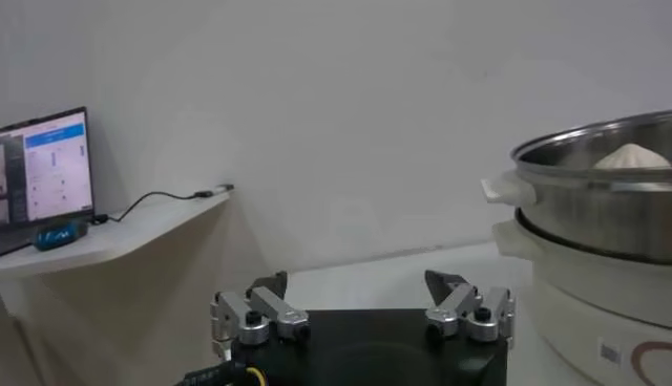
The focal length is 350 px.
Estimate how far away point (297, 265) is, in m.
0.803
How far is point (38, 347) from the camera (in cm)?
99.5
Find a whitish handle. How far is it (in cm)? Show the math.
Position in the image: (507, 191)
Endpoints: (483, 188), (533, 188)
Size in pixels = 533 - 483 = 50 px
Actual size ~ 5.0 cm
Distance from the camera = focal length * actual size / size in pixels = 350 * 5.0 / 50 = 35.0 cm
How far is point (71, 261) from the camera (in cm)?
44.4
